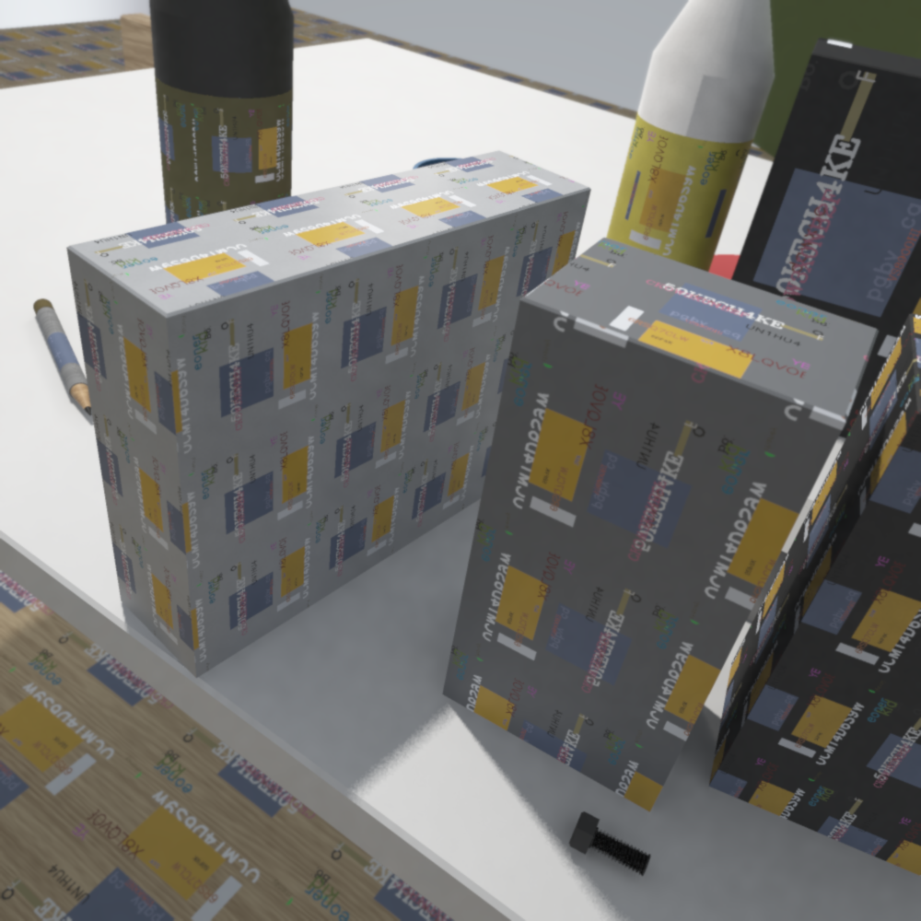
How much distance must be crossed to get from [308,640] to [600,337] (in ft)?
0.65

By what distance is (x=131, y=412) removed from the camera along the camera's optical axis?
27.9cm

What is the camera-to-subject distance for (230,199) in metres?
0.48

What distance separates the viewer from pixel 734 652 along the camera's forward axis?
386 millimetres

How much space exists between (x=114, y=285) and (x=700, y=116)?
38.9cm

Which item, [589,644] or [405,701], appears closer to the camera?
[589,644]

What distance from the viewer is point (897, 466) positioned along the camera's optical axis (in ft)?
0.76

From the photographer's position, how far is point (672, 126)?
51.8 centimetres

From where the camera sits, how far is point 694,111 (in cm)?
50.8

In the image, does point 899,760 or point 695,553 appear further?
point 899,760

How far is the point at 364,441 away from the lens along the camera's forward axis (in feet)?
1.12

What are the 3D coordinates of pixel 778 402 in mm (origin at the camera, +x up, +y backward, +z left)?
(15, -214, -81)

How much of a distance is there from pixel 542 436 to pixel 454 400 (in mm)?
126

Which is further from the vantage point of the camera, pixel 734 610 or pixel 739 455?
pixel 734 610

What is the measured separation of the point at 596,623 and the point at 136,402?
16.8 cm

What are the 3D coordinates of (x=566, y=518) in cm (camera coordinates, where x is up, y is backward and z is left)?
(-1.9, -26.7, -3.4)

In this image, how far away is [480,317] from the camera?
0.36 m

